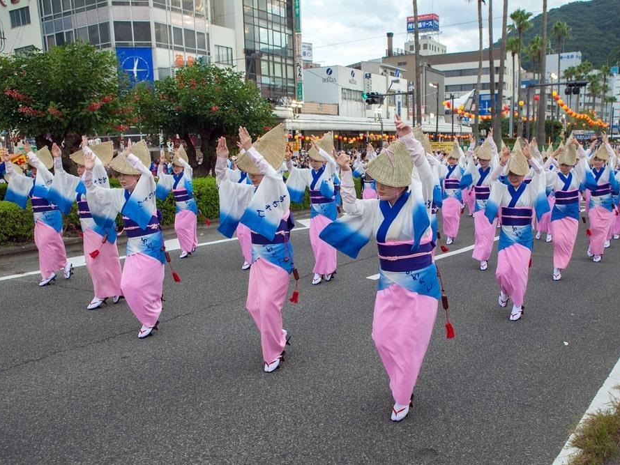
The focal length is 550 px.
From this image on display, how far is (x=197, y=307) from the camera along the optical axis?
682 centimetres

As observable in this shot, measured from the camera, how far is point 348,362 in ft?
16.3

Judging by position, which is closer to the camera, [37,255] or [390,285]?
[390,285]

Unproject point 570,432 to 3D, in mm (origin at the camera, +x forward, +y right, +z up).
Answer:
(3688, 1745, -1343)

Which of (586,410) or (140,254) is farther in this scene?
(140,254)

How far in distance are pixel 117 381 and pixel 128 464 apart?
135 centimetres

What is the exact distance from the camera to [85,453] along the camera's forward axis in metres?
3.52

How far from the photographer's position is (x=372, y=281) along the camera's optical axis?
26.5 feet

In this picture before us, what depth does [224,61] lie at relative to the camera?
120 ft

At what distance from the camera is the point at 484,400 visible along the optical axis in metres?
4.17

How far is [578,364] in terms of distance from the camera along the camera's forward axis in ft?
16.0

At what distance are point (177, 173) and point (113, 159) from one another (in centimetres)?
418

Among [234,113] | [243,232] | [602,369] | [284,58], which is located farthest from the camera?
[284,58]

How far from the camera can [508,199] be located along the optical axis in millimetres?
6609

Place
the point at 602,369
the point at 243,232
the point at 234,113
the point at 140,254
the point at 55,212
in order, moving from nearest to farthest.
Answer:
the point at 602,369 < the point at 140,254 < the point at 55,212 < the point at 243,232 < the point at 234,113

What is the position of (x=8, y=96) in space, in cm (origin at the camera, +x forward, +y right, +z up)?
(1204, -663, 299)

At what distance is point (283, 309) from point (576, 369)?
10.7ft

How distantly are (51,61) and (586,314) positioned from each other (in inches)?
453

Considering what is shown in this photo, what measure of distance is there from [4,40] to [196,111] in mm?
27197

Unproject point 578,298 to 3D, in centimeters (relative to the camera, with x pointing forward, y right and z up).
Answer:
(712, 348, -85)

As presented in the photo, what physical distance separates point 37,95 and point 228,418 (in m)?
10.6

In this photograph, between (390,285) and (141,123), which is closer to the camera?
(390,285)

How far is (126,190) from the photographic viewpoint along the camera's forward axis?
5.98 meters
